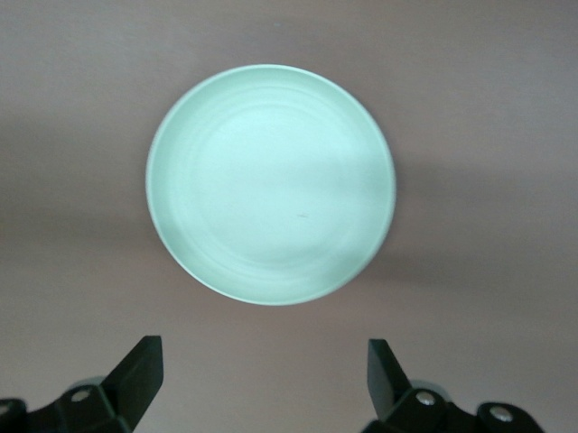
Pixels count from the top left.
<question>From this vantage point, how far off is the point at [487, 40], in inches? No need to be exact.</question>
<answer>I'd say 12 inches.</answer>
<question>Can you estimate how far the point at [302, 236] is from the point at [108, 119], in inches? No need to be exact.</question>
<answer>Just about 9 inches.</answer>
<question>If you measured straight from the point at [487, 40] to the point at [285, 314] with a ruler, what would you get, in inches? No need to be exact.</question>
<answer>Around 13 inches.</answer>
